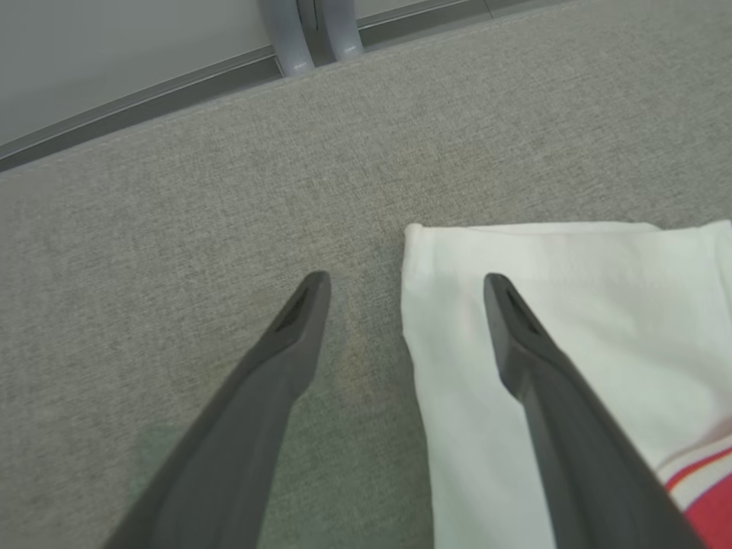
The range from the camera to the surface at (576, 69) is 6.2 inches.
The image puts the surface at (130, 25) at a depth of 14.7 inches.
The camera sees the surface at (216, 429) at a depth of 2.5 inches.
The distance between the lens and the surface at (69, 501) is 4.7 inches.
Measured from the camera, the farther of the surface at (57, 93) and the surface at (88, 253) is the surface at (57, 93).
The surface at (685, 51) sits 6.3 inches from the camera.
